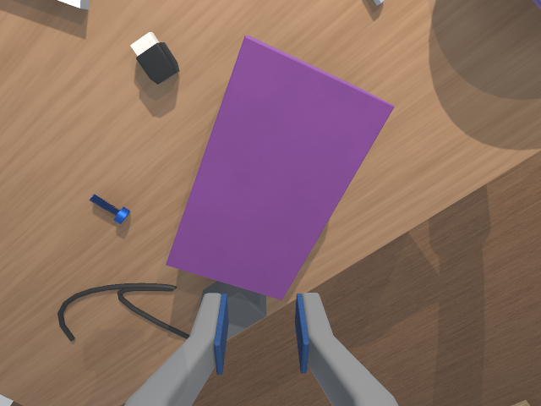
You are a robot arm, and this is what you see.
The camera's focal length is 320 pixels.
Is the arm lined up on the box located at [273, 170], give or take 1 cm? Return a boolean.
false
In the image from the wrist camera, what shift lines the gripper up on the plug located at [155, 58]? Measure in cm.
7.5 cm left, 8.7 cm up
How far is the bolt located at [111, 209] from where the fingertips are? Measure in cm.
approx. 21.8 cm
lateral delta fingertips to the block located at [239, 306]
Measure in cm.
2.3 cm left
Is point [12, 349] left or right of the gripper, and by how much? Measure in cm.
30.5 cm left
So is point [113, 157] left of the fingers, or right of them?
left
